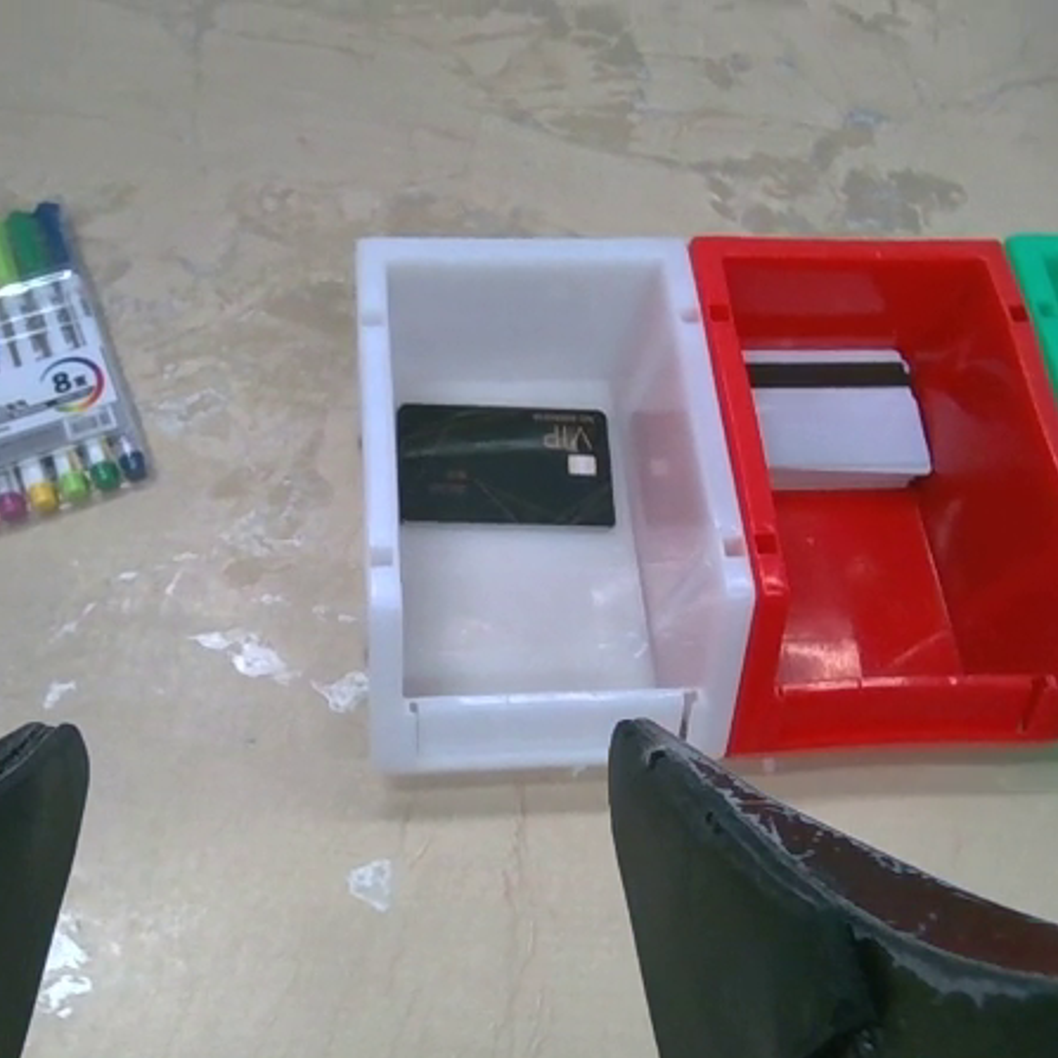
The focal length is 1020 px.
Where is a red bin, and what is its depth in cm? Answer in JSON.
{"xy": [936, 581], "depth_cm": 40.2}
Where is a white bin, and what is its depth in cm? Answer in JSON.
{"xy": [552, 633], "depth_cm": 38.9}
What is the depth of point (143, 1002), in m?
0.333
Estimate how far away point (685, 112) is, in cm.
49.9
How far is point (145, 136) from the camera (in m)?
0.477
